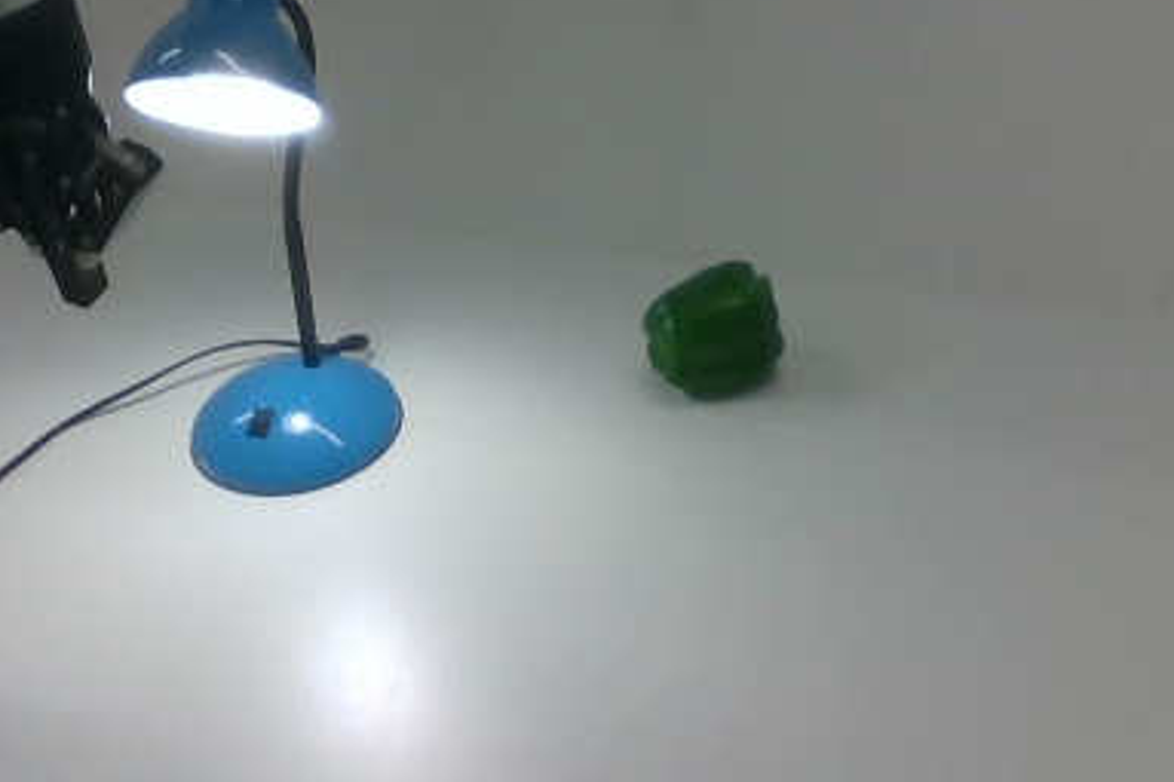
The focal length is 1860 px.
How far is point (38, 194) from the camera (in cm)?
87.2
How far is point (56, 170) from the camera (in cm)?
86.3
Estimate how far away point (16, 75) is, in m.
0.813
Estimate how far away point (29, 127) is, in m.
0.852
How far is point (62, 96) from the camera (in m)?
0.832
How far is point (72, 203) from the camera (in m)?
0.885
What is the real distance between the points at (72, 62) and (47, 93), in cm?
1.9
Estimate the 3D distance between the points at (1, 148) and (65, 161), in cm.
3.5
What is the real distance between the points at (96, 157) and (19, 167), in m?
0.037
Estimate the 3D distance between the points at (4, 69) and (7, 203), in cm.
9.7
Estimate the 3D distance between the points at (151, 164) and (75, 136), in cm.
3.8
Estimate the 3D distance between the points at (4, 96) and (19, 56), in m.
0.020
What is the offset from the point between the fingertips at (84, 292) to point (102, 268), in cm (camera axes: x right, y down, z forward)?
1.2, -1.2, -1.6
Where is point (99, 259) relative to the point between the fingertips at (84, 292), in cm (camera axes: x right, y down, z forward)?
1.2, -1.6, -2.0
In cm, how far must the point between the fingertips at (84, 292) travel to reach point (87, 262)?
3.3
